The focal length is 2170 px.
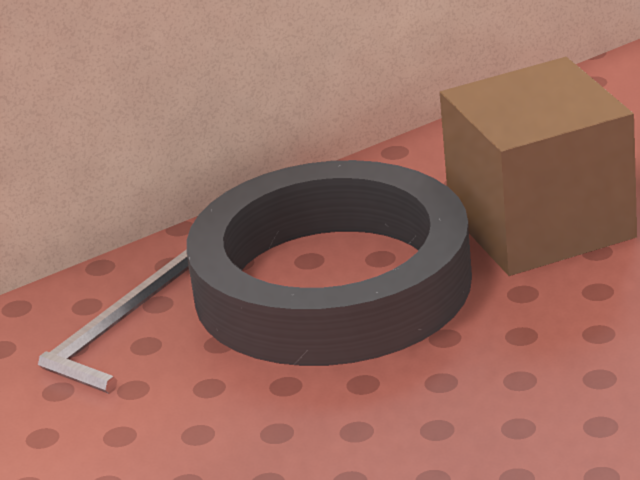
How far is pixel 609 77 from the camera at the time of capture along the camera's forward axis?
92.0 cm

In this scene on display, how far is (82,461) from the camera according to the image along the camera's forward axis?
0.725 metres

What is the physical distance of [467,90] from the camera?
2.654 ft

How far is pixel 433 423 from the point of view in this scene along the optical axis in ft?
2.374

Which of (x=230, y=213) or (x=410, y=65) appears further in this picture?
(x=410, y=65)

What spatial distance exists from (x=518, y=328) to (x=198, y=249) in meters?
0.119

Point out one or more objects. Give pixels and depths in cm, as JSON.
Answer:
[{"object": "block", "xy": [541, 164], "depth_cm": 77.7}]

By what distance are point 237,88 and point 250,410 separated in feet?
0.507

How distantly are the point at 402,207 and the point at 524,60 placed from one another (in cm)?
13.3

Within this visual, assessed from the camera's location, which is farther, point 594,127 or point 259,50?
point 259,50

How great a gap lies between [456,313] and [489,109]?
0.077m

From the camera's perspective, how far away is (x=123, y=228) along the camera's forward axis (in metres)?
0.838

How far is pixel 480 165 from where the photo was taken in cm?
79.1

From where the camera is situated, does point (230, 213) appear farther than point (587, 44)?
No

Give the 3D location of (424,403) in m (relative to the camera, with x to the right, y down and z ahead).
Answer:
(0.035, 0.055, 0.734)

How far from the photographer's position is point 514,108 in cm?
79.3

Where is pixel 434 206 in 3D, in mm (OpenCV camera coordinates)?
(42, -12, 797)

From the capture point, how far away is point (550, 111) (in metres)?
0.789
